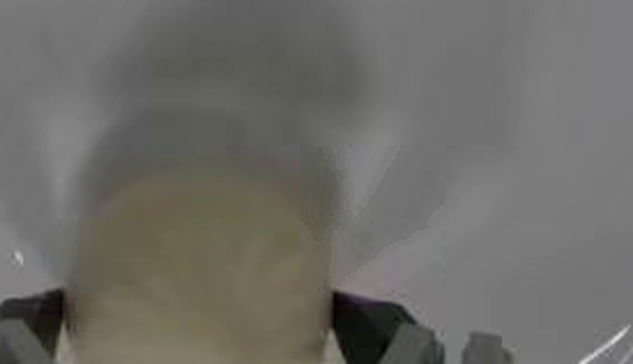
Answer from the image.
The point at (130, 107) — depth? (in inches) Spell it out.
Nine inches.
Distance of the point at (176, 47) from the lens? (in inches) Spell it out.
Nine inches.
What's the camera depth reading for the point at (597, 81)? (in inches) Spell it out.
Ten inches.
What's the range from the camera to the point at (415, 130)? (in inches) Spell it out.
Ten inches.
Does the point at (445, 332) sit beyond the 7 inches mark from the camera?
Yes.
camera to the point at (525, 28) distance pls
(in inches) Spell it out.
Ten inches.
